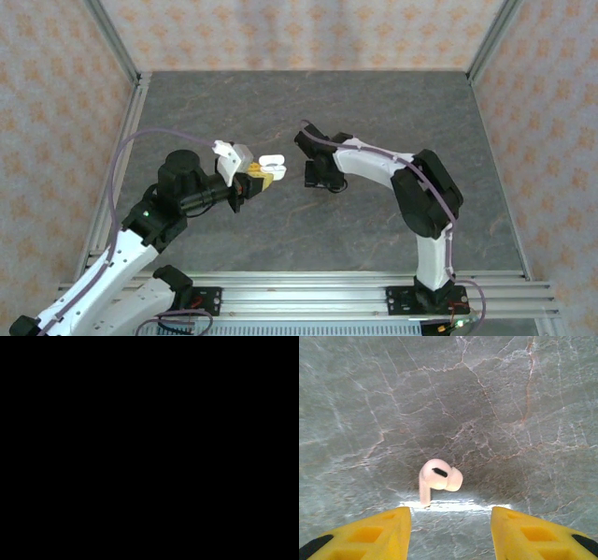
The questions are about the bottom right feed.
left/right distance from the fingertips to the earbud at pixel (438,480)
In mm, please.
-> 7 millimeters to the left
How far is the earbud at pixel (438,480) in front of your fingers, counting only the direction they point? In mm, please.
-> 17 millimeters
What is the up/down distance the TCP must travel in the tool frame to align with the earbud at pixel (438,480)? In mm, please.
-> 9 millimeters up
